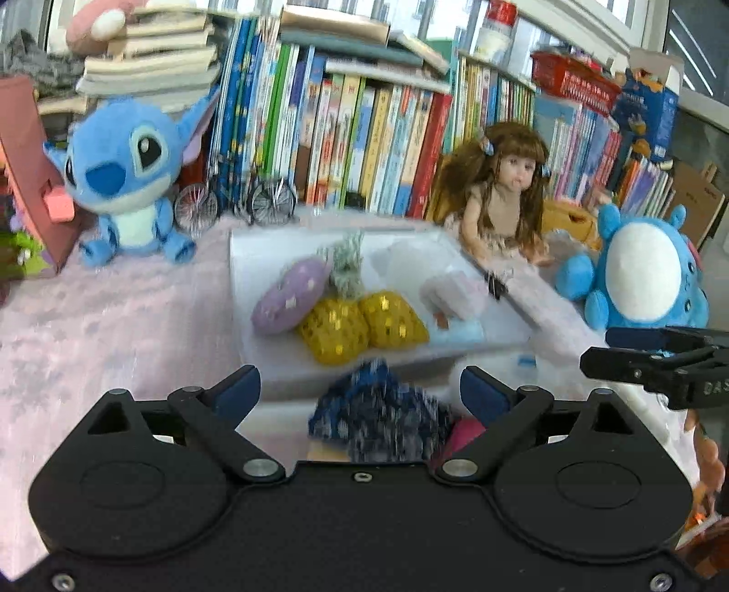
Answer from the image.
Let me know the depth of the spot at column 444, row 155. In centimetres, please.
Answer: 52.8 centimetres from the camera.
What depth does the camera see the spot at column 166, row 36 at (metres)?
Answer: The camera is 0.303 metres from the spot at column 166, row 36.
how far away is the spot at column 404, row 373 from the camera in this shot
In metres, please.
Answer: Around 0.269 metres.
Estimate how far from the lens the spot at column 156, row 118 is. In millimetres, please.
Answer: 272 millimetres.
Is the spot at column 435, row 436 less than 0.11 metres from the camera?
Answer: no
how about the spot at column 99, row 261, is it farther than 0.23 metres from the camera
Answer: yes
